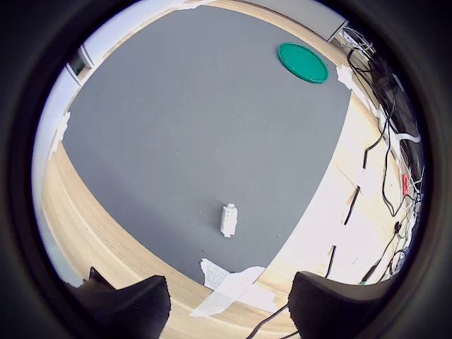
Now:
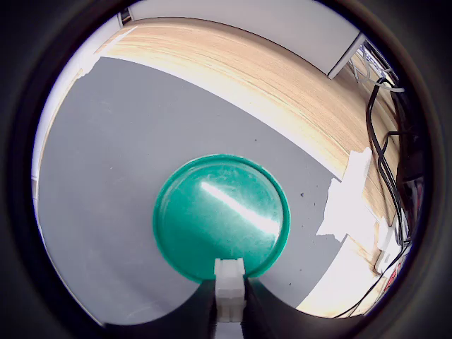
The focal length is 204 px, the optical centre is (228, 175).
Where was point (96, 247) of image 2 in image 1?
[232, 61]
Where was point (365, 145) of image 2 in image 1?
[348, 66]
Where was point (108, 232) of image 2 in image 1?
[247, 55]
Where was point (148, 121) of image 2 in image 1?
[265, 30]
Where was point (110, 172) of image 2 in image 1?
[248, 38]
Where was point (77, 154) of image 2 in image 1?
[213, 30]
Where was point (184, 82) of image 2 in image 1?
[275, 26]
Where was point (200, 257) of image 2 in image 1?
[299, 68]
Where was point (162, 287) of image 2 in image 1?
[282, 80]
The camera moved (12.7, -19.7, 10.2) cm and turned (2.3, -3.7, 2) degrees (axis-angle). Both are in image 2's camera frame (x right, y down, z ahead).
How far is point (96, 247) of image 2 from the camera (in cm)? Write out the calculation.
Same point in image 1: (232, 61)
Lens distortion: too large to triangulate
Estimated depth ≈ 11.5 cm
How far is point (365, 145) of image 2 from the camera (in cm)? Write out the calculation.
Same point in image 1: (348, 66)
Lens distortion: too large to triangulate
Estimated depth ≈ 13.6 cm
